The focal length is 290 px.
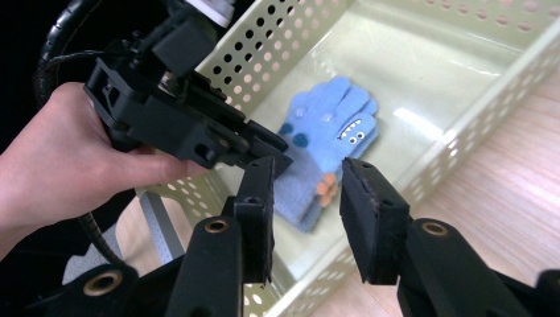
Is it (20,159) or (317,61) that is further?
(317,61)

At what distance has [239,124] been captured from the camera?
0.735 feet

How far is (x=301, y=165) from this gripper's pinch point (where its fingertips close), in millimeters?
122

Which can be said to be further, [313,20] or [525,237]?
[313,20]

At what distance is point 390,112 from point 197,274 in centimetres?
22.6

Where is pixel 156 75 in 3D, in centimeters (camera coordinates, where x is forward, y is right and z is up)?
(16.0, -6.9, 4.7)

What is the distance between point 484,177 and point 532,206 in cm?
3.0

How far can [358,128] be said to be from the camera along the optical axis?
0.228 m

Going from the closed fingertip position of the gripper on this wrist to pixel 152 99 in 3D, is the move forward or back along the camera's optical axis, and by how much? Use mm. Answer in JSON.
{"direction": "forward", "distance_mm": 37}

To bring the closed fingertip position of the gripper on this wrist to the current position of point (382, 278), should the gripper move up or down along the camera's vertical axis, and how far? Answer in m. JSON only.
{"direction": "down", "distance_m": 0.022}

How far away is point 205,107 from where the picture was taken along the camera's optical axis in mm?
209

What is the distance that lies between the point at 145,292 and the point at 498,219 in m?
0.205

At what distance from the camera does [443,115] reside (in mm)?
219

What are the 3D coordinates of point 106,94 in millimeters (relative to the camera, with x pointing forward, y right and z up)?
(154, -93, 35)

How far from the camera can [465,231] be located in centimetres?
18.5

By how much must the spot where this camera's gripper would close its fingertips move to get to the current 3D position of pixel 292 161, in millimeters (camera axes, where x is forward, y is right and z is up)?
(106, 1, 6)

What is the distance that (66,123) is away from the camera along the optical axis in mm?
164

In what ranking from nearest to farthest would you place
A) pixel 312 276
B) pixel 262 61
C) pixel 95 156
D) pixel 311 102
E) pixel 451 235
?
pixel 451 235
pixel 312 276
pixel 95 156
pixel 311 102
pixel 262 61

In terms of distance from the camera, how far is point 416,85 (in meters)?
0.239

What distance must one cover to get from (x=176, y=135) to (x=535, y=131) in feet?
0.748

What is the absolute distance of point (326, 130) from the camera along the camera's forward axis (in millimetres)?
238

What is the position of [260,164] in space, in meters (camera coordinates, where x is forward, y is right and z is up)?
(0.096, -0.006, -0.002)

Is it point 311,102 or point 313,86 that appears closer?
point 311,102

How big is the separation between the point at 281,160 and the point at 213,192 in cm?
11.4

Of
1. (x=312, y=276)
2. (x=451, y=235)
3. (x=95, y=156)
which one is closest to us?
(x=451, y=235)

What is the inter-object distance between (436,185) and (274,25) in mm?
201

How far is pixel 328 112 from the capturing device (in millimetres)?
247
